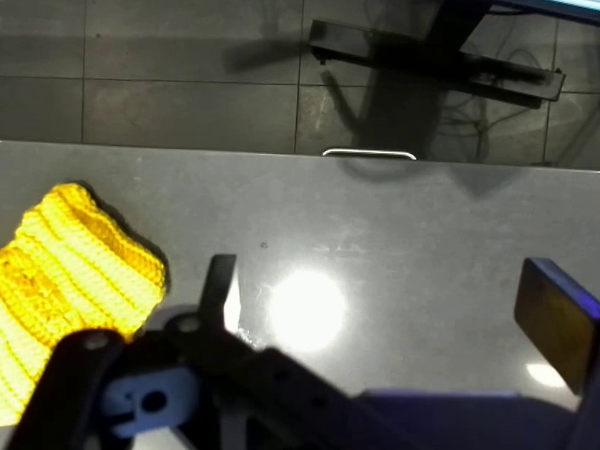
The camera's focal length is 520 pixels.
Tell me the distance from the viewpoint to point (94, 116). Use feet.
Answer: Roughly 4.6 feet.
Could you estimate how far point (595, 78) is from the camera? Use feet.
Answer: Roughly 4.0 feet.
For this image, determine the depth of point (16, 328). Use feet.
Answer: Roughly 1.5 feet.
